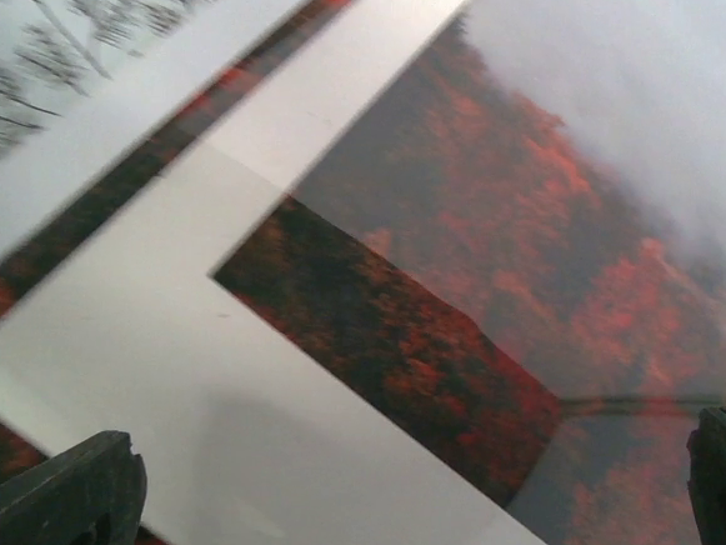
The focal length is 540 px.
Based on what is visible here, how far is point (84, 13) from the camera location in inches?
5.78

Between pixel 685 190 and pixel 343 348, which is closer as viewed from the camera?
pixel 343 348

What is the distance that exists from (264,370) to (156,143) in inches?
2.53

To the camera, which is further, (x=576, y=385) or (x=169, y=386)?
(x=576, y=385)

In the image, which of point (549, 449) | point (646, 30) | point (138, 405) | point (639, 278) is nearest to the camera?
point (138, 405)

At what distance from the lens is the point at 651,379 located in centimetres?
16.2

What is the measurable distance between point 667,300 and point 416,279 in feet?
0.29

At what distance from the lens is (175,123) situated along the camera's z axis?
0.464ft

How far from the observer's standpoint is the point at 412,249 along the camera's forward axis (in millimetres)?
151

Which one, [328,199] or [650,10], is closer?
[328,199]

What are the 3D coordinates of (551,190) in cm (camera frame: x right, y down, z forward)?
(6.1, -2.6, 17.0)

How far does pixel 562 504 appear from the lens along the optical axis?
143mm

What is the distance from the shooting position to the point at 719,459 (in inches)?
3.26

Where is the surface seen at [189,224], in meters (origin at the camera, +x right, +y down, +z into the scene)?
(-0.043, -0.012, 0.135)

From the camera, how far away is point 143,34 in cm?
15.0

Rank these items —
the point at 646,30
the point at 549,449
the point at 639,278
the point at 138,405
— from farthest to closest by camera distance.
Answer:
the point at 646,30 → the point at 639,278 → the point at 549,449 → the point at 138,405

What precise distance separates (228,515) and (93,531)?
0.04 meters

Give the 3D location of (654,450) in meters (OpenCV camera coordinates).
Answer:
(0.087, 0.053, 0.156)

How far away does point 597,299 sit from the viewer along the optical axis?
0.17 metres

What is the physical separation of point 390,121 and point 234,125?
0.04 metres

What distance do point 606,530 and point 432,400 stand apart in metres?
0.06

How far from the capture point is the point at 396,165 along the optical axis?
15.6cm

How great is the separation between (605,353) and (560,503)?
0.05 meters
